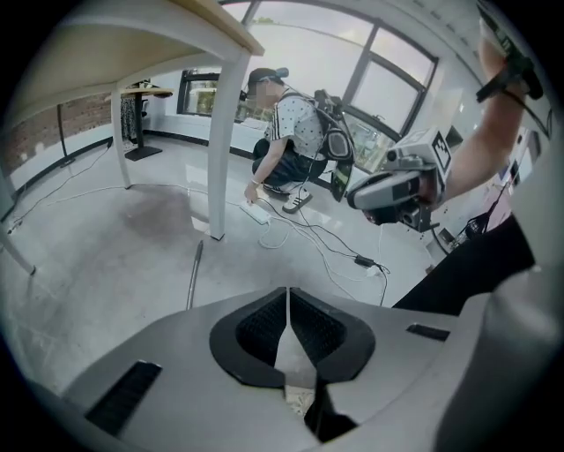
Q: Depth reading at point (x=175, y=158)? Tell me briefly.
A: Around 1107 millimeters.
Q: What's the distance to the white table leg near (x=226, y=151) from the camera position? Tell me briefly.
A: It's roughly 368 millimeters from the lens.
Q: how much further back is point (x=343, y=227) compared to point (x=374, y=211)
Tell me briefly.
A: Around 899 millimeters, I think.
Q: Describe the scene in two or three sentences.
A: A wide-angle view looks past dark gripper jaws across a pale floor with cables running over it. A person in a cap crouches by a power strip near large windows, beside a table with white legs. On the right, an arm reaches in near a handheld device.
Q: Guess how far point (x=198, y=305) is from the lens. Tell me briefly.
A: About 381 millimeters from the camera.
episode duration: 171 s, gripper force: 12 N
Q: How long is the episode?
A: 171 s
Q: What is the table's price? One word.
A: Unknown
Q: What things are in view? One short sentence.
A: A table, a crouching person, a power strip, cables, windows, a pen-like object on the floor, a handheld device and gripper jaws.
